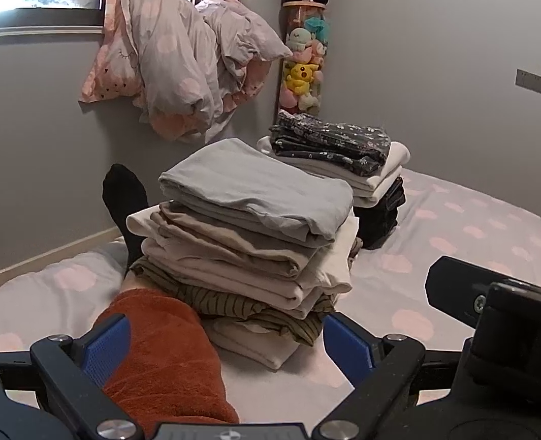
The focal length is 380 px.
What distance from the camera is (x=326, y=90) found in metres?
2.297

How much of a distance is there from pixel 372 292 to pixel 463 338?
0.172 meters

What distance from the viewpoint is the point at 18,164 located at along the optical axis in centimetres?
105.1

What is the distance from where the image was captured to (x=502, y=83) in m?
1.728

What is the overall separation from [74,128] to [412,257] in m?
1.188

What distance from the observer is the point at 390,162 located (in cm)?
74.7

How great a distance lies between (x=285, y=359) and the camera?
0.429m

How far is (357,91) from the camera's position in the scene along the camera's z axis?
2185 mm

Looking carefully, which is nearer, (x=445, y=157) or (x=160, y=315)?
(x=160, y=315)

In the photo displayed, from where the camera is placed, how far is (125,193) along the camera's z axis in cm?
52.7

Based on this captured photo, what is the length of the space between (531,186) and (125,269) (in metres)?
2.119

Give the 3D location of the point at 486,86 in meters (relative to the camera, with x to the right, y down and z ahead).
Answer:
(1.240, -0.744, 1.783)

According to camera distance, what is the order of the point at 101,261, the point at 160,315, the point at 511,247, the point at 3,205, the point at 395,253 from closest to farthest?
the point at 160,315 → the point at 101,261 → the point at 395,253 → the point at 511,247 → the point at 3,205

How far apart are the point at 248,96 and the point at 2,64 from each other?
4.017 feet

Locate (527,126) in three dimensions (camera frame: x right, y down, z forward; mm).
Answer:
(1454, -518, 1711)

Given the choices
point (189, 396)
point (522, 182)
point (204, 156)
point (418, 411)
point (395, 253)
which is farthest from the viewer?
point (522, 182)

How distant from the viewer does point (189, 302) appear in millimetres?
441

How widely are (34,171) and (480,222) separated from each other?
57.04 inches

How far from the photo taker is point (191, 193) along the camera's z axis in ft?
1.372

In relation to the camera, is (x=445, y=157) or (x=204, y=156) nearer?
(x=204, y=156)

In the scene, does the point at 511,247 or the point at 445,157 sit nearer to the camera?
the point at 511,247

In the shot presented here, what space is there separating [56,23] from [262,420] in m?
1.319

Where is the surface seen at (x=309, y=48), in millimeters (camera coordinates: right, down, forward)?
(248, -1013, 2068)
